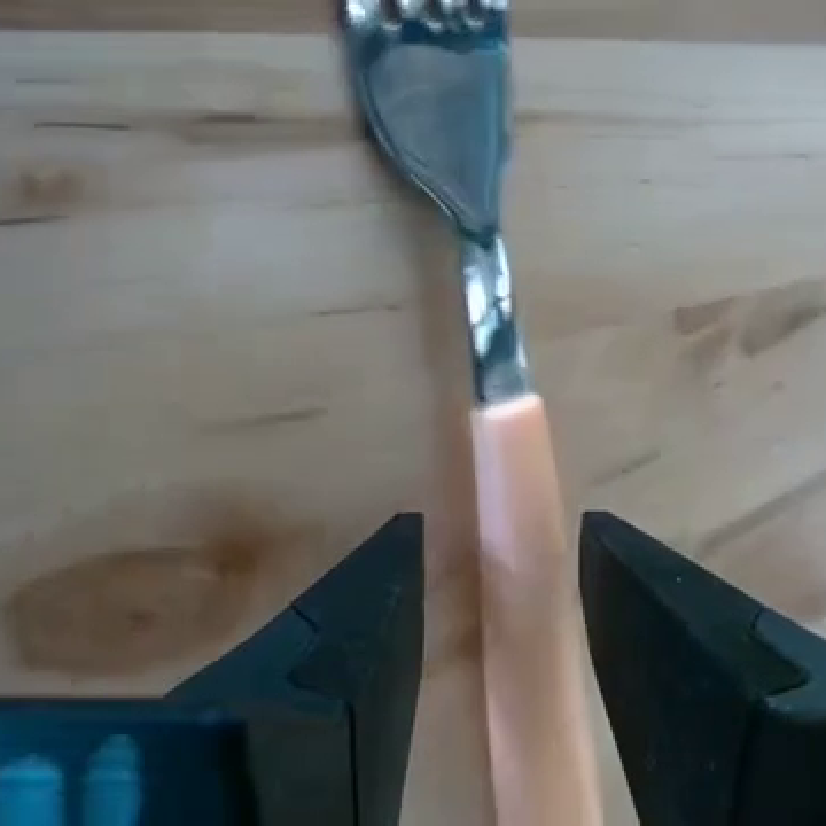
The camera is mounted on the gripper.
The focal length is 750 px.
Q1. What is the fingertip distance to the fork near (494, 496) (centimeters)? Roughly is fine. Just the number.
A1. 1

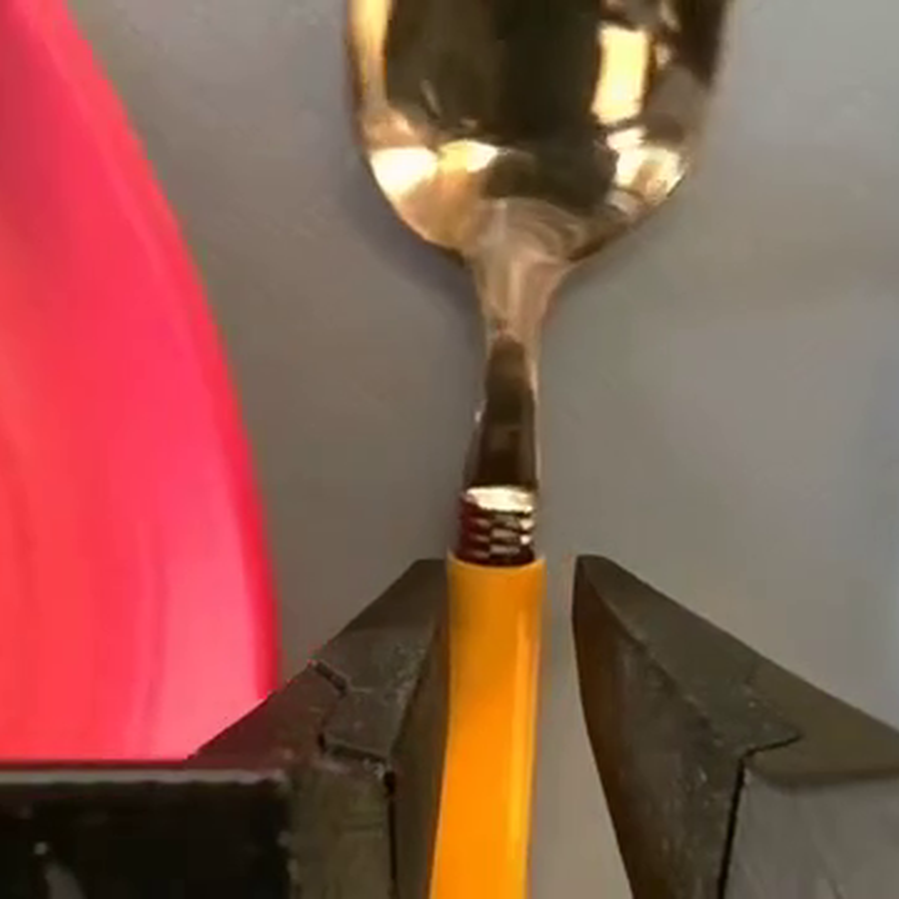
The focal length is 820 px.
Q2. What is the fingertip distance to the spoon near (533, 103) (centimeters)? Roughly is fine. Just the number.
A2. 6

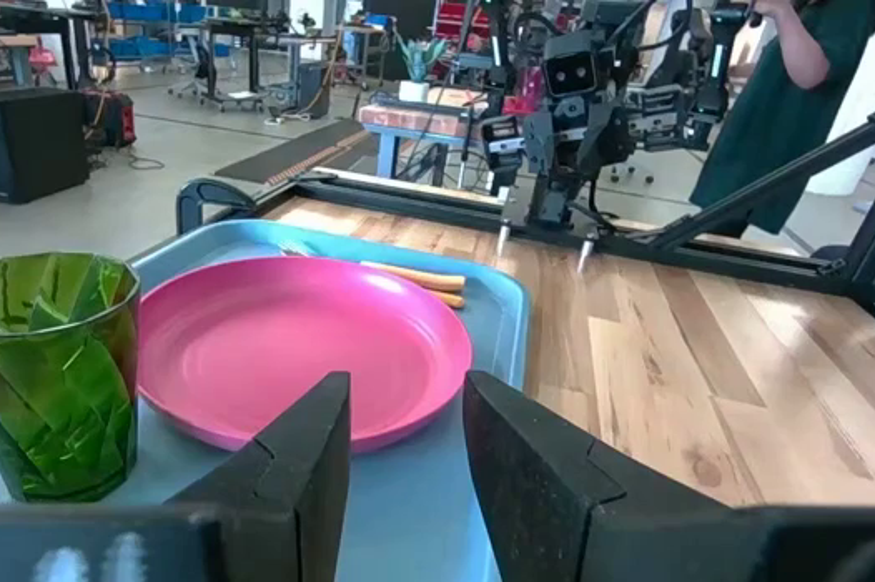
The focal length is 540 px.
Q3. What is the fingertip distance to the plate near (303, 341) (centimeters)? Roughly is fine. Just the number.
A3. 33

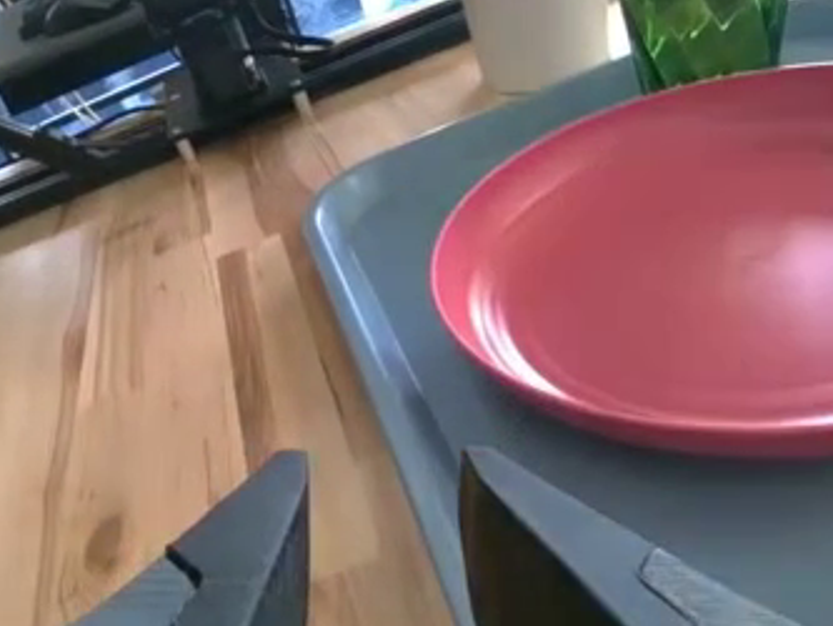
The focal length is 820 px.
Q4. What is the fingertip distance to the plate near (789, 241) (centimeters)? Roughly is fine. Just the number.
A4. 30

